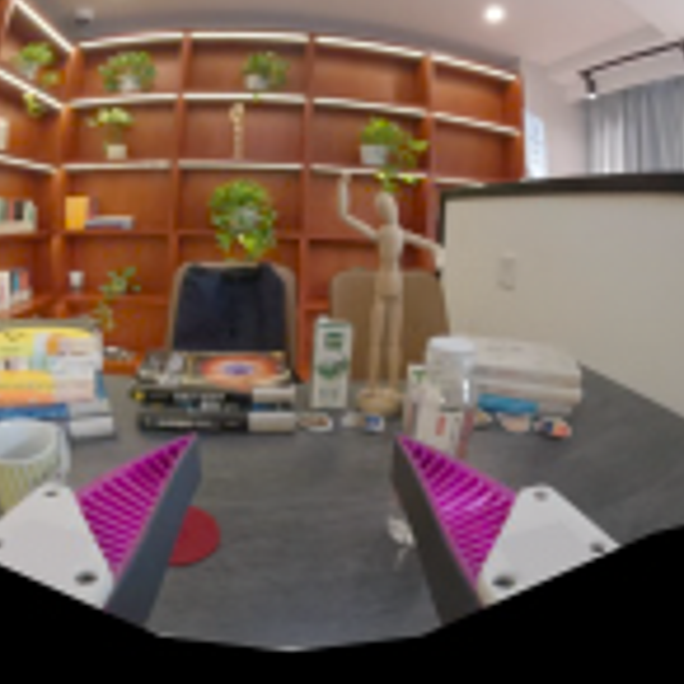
> Next, the distance between pixel (49, 35) and the grey table at (292, 461). [m]
2.66
> How far does the camera sit from the black chair at (231, 311)? [m]
1.16
> From where this photo was taken, how far away is pixel (260, 344)? [m]
1.16
> What is the depth separation between the grey table at (292, 461) and the white box at (508, 377), the farther of the two? [m]
0.14
> Depth to pixel (358, 297), please. [m]
1.28
> quick check: pixel (367, 503) or pixel (405, 274) closer to cam?
pixel (367, 503)
